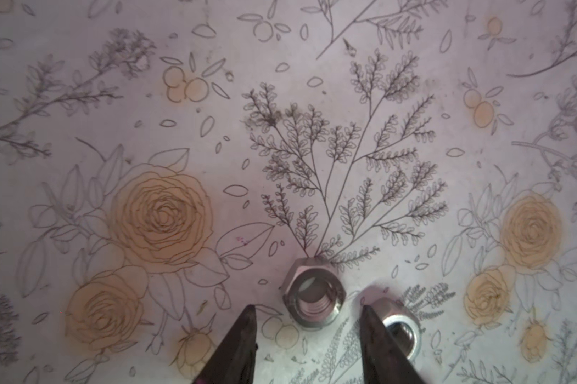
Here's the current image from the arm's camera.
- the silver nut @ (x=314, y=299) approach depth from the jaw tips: 8 mm.
